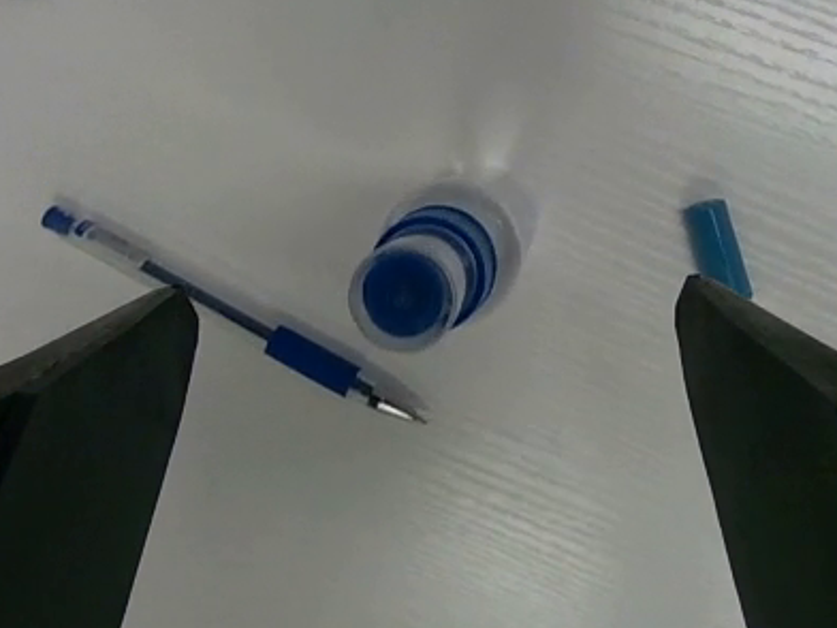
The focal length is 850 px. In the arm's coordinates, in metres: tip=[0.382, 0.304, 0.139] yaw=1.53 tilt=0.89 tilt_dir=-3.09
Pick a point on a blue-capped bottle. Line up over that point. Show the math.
Blue-capped bottle: at (443, 265)
Going straight down, the gripper lands at: (433, 301)
Error right in the image ≈ 0.003 m
Error up in the image ≈ 0.007 m
Image right, in the arm's axes = (cos(yaw), sin(yaw)) = (cos(1.53), sin(1.53)) = (0.041, 0.999)
Image up, in the arm's axes = (-sin(yaw), cos(yaw)) = (-0.999, 0.041)
Move = error right * image right + error up * image up = 0.003 * (0.041, 0.999) + 0.007 * (-0.999, 0.041) = (-0.007, 0.003) m
Goal = tip + move = (0.382, 0.304) + (-0.007, 0.003) = (0.375, 0.307) m
Length of the move = sqrt((-0.007)^2 + 0.003^2) = 0.008 m
Lined up already (within 0.02 m)? 0.008 < 0.02, so yes
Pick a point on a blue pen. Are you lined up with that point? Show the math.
Blue pen: at (97, 238)
Going straight down, the gripper lands at: (433, 301)
Error right in the image ≈ -0.125 m
Error up in the image ≈ 0.007 m
Image right, in the arm's axes = (cos(yaw), sin(yaw)) = (cos(1.53), sin(1.53)) = (0.041, 0.999)
Image up, in the arm's axes = (-sin(yaw), cos(yaw)) = (-0.999, 0.041)
Move = error right * image right + error up * image up = -0.125 * (0.041, 0.999) + 0.007 * (-0.999, 0.041) = (-0.012, -0.125) m
Goal = tip + move = (0.382, 0.304) + (-0.012, -0.125) = (0.370, 0.179) m
Length of the move = sqrt((-0.012)^2 + (-0.125)^2) = 0.126 m
Lined up (within 0.02 m)? 0.126 >= 0.02, so no
